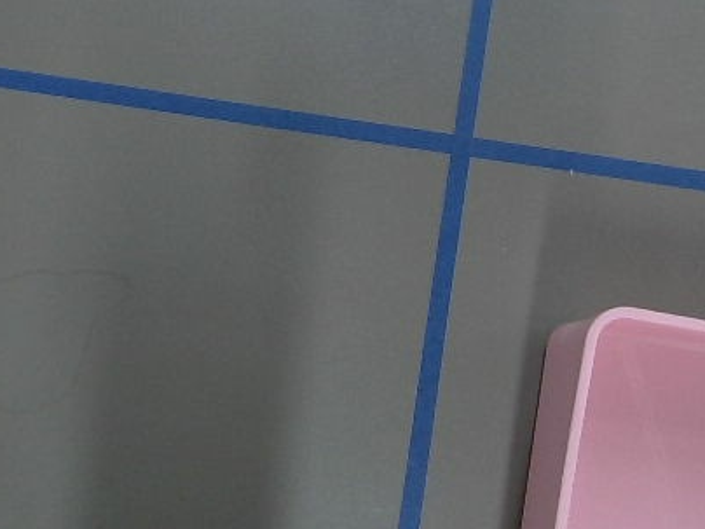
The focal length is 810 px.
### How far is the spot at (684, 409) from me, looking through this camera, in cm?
Roughly 39.7 centimetres

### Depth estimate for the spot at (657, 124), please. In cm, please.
Roughly 40.4 centimetres

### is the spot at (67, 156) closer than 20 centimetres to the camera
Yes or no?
No

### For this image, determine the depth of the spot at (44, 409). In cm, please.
Roughly 40.6 centimetres

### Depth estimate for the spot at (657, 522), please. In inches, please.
Roughly 15.6 inches

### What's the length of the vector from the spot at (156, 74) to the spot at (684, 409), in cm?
Roughly 31.3 centimetres

